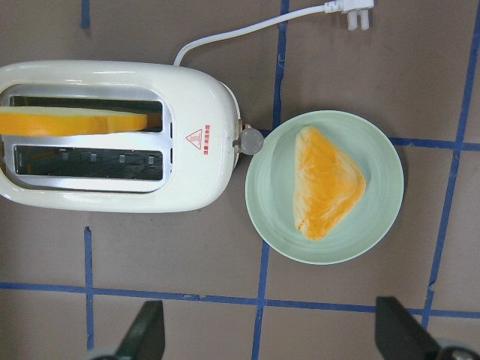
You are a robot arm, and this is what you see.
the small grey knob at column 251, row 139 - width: 2.4 cm
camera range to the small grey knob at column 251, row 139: 31.5 cm
